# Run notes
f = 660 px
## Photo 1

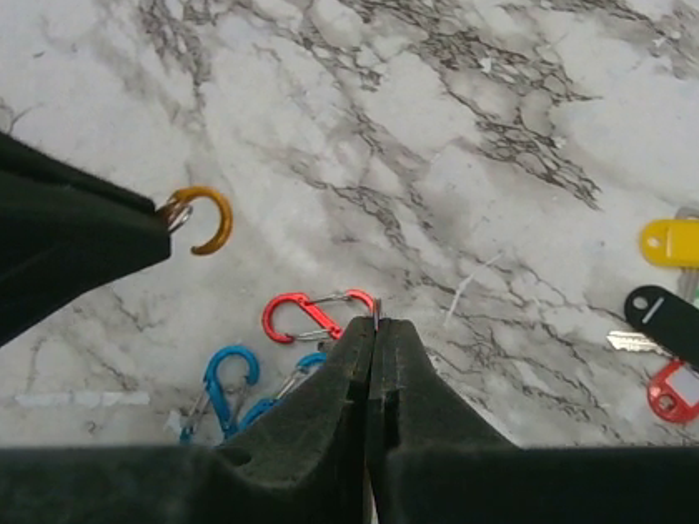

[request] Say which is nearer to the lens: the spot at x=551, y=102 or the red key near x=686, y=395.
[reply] It's the red key near x=686, y=395.
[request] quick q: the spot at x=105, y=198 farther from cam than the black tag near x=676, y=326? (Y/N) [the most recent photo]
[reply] N
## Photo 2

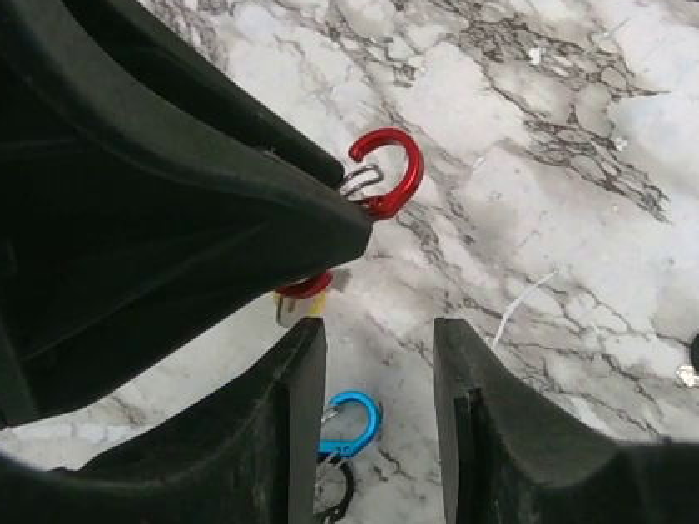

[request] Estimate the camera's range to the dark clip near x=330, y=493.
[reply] Its depth is about 244mm.
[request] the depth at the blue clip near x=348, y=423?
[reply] Around 251mm.
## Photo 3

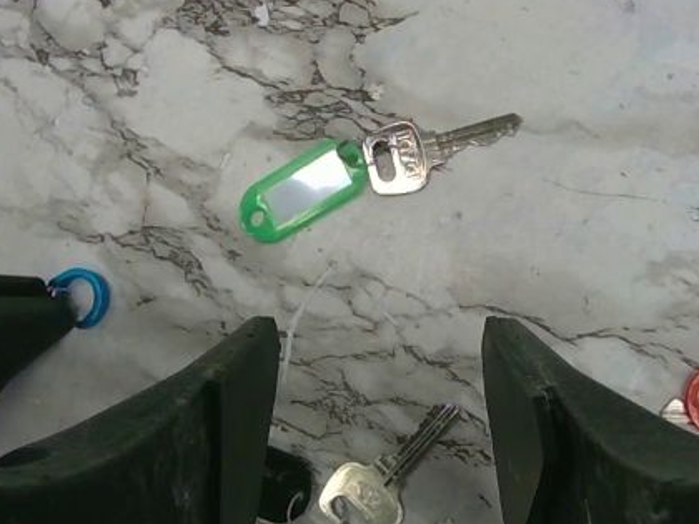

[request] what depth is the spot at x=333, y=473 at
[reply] I'd estimate 210mm.
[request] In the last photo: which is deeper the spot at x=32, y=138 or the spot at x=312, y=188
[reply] Looks like the spot at x=32, y=138.
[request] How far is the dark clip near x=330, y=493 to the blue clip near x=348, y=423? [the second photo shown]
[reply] About 26mm.
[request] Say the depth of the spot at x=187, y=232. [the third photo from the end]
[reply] It's about 320mm away.
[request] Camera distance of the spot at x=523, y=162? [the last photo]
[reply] Somewhere near 208mm.
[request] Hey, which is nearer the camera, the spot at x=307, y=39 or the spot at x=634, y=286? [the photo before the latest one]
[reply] The spot at x=634, y=286 is the nearer one.
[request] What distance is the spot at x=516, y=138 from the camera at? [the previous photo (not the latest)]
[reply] Looks like 271mm.
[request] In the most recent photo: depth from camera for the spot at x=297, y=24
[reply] I'd say 240mm.
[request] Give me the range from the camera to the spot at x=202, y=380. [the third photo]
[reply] Depth: 106mm.
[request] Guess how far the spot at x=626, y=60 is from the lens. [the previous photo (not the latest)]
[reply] The depth is 271mm.
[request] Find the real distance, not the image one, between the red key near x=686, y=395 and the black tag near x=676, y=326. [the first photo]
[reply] I get 28mm.
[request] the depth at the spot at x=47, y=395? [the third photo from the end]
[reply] That's 307mm.
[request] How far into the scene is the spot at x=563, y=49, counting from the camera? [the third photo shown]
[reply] 210mm, roughly.
